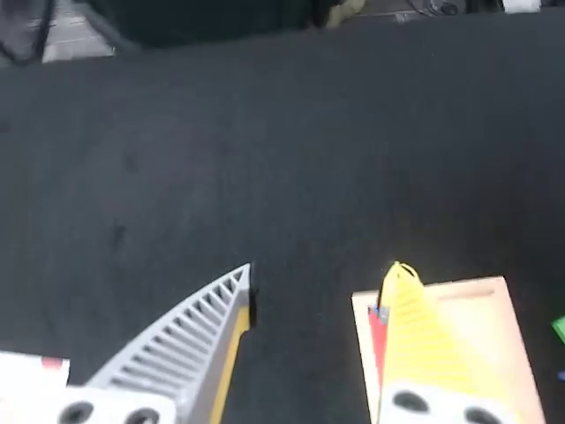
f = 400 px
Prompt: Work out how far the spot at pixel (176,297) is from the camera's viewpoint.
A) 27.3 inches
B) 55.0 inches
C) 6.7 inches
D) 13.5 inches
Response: D

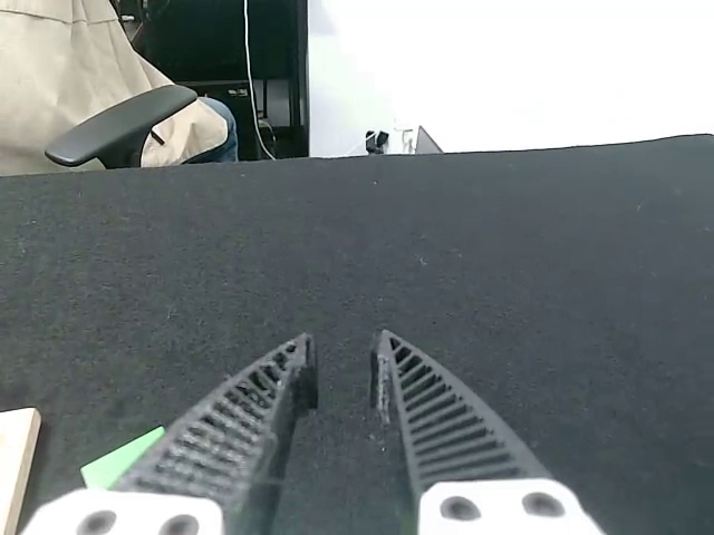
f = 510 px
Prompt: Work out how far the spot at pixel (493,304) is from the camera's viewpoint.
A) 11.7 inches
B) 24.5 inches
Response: A

